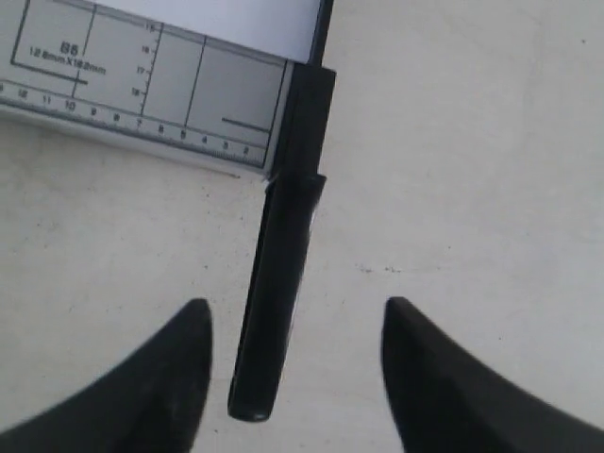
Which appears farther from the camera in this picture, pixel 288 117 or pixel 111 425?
pixel 288 117

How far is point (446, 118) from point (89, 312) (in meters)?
0.227

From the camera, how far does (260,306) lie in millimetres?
185

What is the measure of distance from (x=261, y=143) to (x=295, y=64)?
4.2 centimetres

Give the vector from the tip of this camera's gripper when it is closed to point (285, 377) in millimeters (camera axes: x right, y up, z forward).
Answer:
(-8, -62, 137)

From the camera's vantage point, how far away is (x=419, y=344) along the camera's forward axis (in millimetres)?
92

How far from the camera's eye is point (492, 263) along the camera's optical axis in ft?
0.925

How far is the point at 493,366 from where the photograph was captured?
279mm

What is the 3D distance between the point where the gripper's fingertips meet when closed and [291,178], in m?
0.082

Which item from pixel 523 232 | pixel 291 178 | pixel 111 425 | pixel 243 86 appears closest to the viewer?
pixel 111 425

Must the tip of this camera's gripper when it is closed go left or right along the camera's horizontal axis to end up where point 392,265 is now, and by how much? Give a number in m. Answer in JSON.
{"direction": "right", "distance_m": 0.054}

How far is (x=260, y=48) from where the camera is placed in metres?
0.223

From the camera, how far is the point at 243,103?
22.1cm

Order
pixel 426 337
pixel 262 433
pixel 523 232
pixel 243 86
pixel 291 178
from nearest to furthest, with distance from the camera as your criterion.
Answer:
pixel 426 337, pixel 291 178, pixel 243 86, pixel 262 433, pixel 523 232

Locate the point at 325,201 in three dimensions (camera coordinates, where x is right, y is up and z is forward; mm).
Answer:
(14, 3, 266)

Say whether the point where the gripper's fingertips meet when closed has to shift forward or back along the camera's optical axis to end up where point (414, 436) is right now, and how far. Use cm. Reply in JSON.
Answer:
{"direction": "back", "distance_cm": 2.4}

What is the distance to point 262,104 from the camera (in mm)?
223

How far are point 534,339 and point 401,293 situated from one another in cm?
8.9

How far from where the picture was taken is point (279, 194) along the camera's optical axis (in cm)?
18.9

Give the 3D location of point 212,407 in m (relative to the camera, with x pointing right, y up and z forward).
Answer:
(-0.047, -0.107, 0.250)

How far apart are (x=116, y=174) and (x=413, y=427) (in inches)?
7.95

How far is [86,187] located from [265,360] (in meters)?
0.134

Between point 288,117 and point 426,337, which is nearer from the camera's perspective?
point 426,337

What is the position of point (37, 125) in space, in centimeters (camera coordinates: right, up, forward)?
(-13.4, 4.1, 23.9)

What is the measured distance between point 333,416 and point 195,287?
10.5 cm

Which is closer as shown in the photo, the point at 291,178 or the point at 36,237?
the point at 291,178

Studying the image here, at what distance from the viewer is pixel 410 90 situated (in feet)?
0.907
